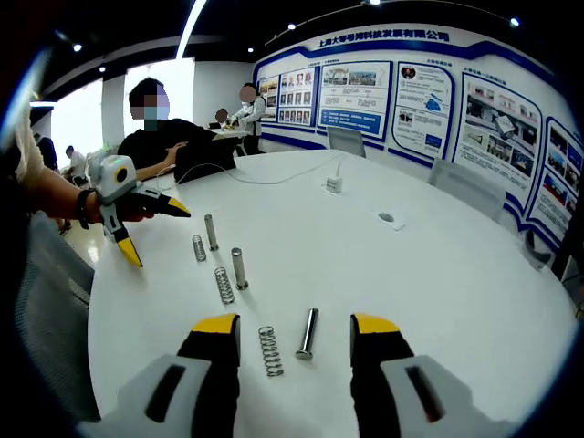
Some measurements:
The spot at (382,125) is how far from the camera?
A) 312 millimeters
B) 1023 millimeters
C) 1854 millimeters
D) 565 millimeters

C

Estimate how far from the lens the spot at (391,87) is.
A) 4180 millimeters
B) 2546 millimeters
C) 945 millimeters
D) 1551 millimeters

D

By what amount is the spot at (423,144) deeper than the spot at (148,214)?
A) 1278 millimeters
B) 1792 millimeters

A

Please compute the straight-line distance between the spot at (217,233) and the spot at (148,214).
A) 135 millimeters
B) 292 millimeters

A

